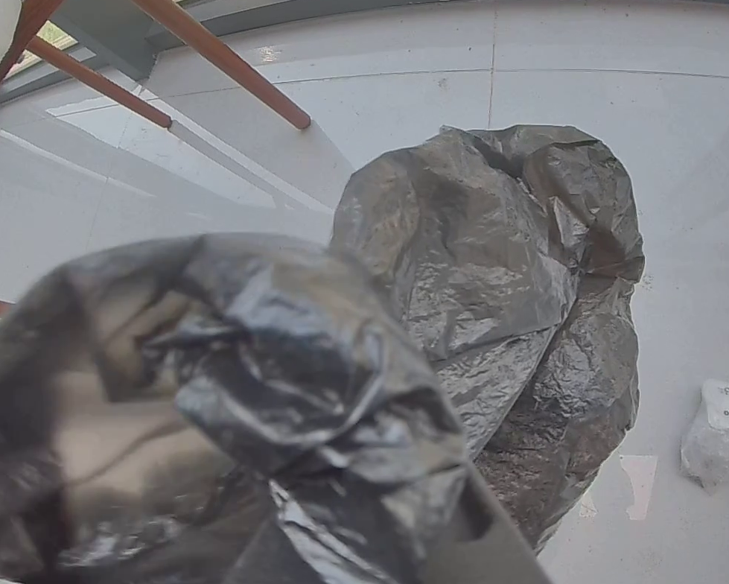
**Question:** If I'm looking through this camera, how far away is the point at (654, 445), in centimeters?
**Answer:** 35.4 cm.

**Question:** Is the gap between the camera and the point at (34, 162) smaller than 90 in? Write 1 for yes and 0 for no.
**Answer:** 1

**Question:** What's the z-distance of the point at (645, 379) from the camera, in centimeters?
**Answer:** 36.5 cm.

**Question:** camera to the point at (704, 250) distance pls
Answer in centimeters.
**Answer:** 34.3 cm.

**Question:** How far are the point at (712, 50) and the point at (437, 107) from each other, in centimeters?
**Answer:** 40.8 cm.

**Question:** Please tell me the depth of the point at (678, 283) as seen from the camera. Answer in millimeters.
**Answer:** 355 mm.

